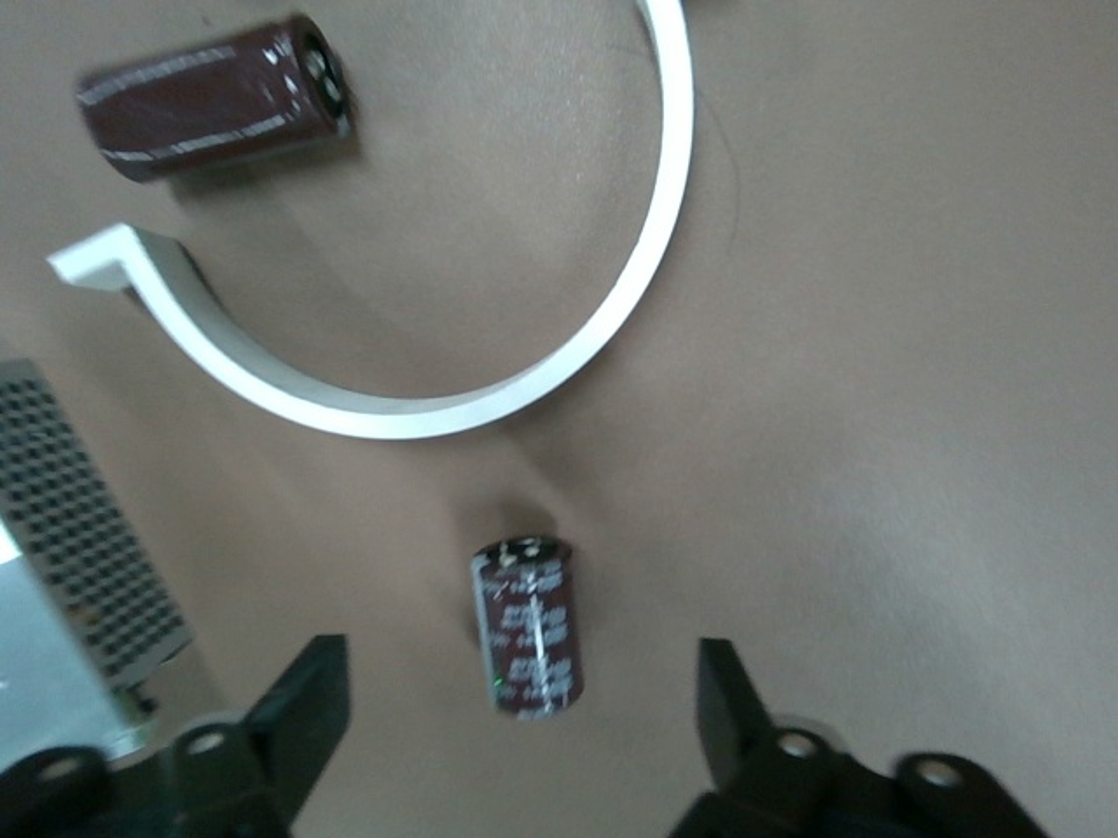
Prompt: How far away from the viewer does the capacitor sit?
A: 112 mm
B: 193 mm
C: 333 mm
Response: B

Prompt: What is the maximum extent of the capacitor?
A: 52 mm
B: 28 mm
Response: A

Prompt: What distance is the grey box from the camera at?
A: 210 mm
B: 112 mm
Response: A

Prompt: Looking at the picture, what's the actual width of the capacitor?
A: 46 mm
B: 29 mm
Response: B

